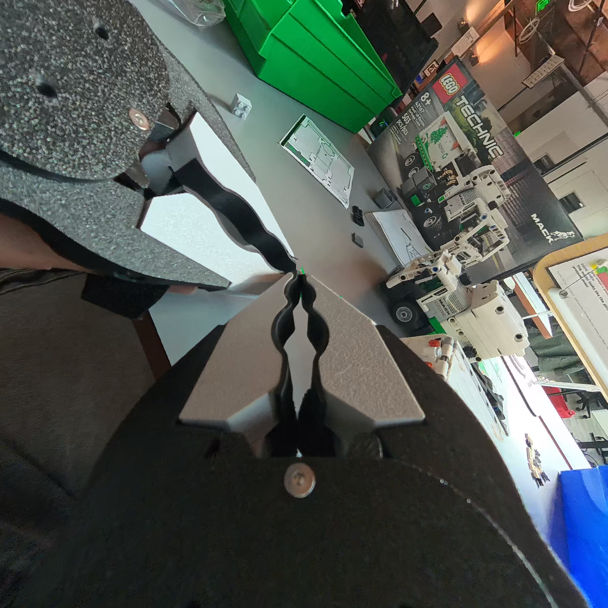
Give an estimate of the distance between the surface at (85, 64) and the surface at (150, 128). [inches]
0.8 in
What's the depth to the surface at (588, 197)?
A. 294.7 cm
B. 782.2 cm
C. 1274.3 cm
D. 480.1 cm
D
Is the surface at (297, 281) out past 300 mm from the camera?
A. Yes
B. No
B
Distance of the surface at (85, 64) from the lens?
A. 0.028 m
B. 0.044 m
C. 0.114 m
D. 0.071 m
D
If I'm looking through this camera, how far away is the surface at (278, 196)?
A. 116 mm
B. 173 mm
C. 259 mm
C
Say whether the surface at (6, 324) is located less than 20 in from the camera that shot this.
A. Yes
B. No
A
